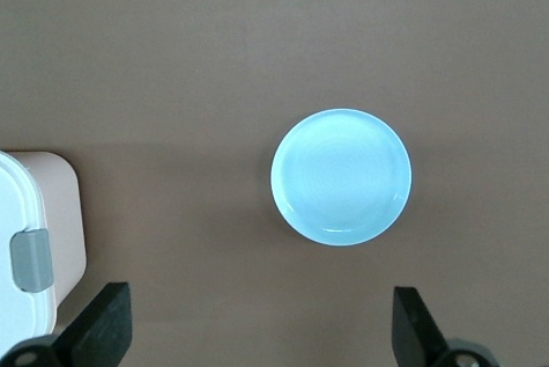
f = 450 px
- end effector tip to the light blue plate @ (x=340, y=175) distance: 45 centimeters
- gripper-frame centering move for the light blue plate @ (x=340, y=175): right 8 centimeters, down 5 centimeters
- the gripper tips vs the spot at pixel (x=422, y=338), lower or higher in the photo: higher
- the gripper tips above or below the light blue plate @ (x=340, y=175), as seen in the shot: below
